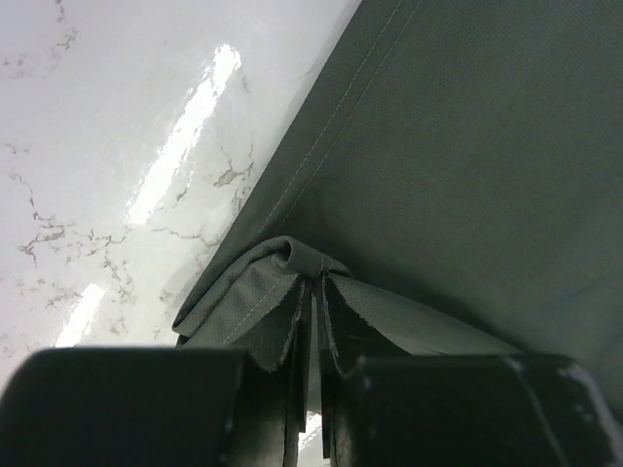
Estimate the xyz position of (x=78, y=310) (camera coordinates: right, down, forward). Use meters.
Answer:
(-0.119, 0.038, 0.188)

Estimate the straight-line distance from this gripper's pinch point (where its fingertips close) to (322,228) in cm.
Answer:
3.6

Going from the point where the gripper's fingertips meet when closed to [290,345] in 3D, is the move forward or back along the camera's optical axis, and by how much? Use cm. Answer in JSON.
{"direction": "back", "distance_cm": 6.8}

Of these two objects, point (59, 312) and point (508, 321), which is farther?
point (508, 321)

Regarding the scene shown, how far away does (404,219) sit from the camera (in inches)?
7.03

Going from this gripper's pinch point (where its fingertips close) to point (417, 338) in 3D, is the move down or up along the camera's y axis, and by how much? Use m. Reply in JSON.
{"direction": "down", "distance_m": 0.032}

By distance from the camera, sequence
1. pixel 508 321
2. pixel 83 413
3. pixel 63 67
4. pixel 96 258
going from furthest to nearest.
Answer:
pixel 508 321
pixel 96 258
pixel 63 67
pixel 83 413

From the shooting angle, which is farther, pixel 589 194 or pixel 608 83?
pixel 589 194

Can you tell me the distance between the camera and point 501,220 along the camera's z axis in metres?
0.18

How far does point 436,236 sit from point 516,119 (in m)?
0.06

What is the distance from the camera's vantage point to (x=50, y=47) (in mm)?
140

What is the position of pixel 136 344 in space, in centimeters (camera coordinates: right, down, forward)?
(-9.5, 5.8, 19.9)

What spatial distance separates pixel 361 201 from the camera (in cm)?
17.3

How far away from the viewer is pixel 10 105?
0.15m

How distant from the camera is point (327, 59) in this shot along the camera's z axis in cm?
14.7

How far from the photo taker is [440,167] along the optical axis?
0.17m

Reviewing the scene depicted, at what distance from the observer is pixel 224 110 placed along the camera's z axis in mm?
153

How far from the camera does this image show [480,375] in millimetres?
33

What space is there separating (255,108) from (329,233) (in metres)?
0.06

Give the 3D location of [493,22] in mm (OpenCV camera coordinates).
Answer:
(68, -82, 146)

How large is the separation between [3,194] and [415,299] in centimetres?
19.5

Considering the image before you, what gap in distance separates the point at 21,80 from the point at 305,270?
13.1 centimetres

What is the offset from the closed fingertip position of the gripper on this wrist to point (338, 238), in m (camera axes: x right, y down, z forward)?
(0.012, -0.017, 0.032)

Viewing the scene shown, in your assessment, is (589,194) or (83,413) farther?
(589,194)

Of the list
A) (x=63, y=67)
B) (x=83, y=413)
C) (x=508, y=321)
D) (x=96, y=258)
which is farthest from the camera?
(x=508, y=321)

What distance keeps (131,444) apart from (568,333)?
24.6 centimetres

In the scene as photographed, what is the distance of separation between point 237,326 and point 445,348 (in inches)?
4.11
